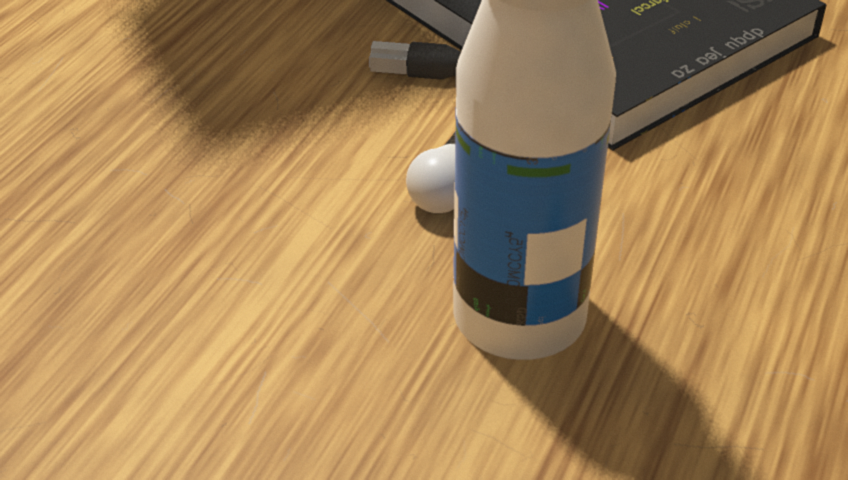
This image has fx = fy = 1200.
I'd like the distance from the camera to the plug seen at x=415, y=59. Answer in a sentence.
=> Its depth is about 46.8 centimeters.
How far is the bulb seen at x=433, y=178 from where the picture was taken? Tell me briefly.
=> 40.0 centimeters or so.
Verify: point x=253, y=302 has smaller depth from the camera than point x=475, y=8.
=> Yes
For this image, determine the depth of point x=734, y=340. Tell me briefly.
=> About 37.0 centimeters from the camera.
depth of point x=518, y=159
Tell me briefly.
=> Somewhere near 31.3 centimeters.
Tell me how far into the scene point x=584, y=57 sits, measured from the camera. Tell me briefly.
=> Approximately 30.0 centimeters.
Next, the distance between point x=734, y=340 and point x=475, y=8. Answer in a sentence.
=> They're about 18.5 centimeters apart.
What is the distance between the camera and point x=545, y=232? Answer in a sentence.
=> It's 33.0 centimeters away.
